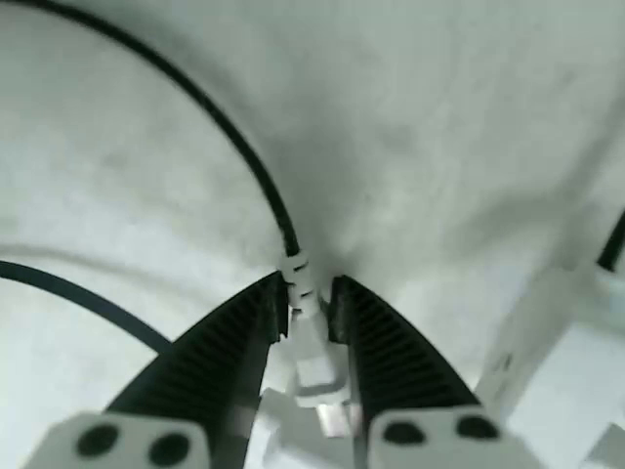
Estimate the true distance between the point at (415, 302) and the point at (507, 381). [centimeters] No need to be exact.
3 cm
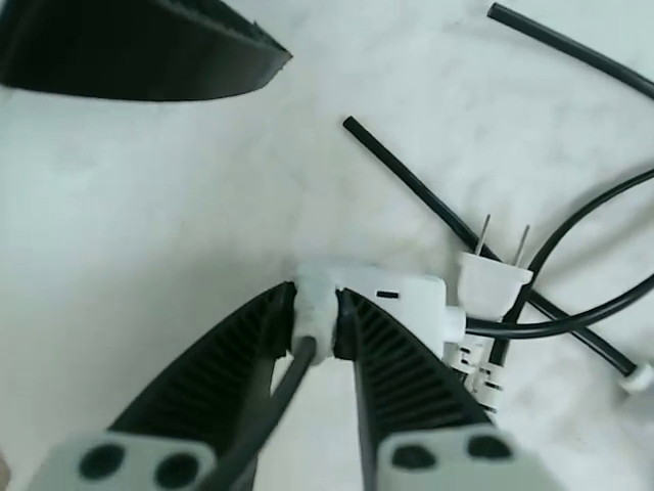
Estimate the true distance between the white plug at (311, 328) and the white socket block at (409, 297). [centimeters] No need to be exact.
4 cm
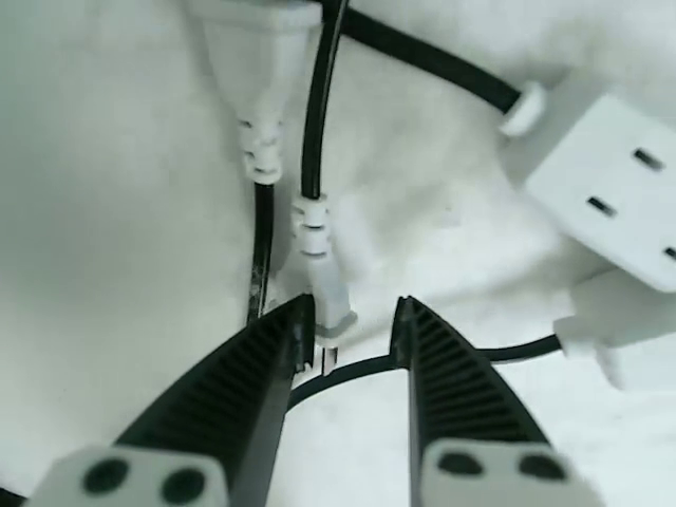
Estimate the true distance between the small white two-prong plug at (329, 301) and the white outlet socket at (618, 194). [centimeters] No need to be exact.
7 cm
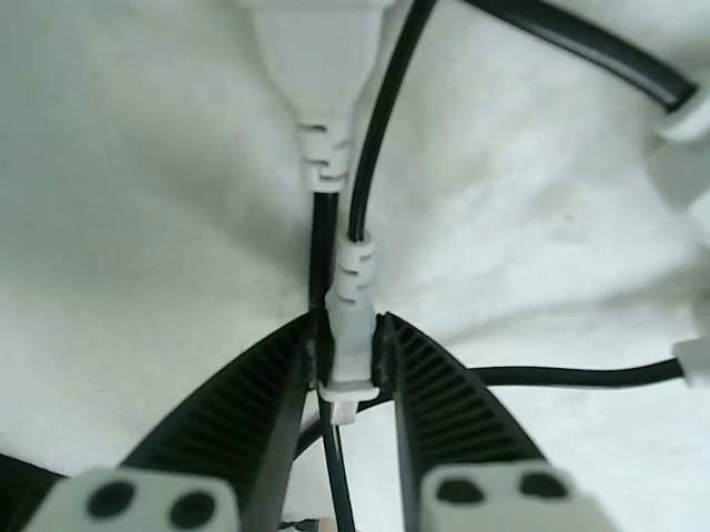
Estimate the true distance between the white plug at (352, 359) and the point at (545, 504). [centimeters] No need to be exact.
6 cm
